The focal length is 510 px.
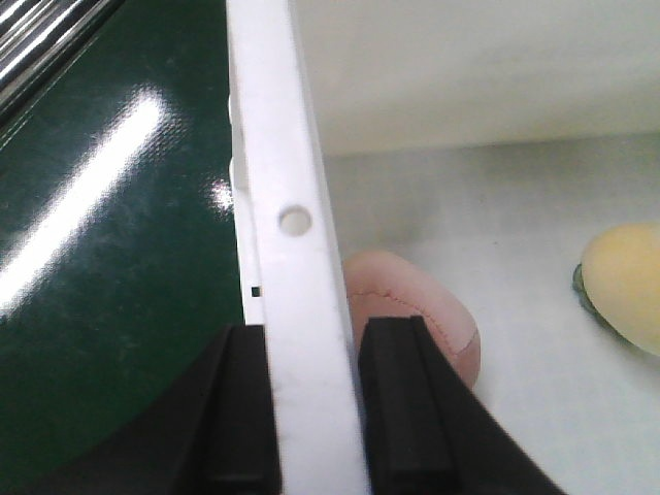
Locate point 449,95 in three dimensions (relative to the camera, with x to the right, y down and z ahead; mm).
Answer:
(81, -79, 312)

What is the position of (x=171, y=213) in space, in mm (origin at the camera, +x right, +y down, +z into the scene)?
(-98, -8, 348)

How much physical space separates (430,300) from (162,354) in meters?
0.165

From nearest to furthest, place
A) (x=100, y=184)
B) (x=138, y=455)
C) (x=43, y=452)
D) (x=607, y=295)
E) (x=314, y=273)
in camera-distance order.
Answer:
(x=138, y=455) → (x=314, y=273) → (x=43, y=452) → (x=607, y=295) → (x=100, y=184)

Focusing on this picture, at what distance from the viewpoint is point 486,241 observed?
35.0 cm

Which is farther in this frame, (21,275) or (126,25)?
(126,25)

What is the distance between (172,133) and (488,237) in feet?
0.774

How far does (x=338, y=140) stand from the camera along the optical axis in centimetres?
34.2

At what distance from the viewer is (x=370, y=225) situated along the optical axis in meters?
0.345

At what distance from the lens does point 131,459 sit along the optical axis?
0.221ft

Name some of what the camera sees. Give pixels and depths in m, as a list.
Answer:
- pale yellow ball (625, 284): 0.302 m
- pinkish seamed ball (439, 325): 0.243 m

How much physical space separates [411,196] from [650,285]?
149mm

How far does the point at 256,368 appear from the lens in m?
0.093

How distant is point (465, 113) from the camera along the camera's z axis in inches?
13.16

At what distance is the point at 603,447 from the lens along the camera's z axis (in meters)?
0.312

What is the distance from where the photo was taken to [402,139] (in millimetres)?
354

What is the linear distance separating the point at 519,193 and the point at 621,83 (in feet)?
0.302

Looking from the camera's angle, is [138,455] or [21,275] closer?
[138,455]
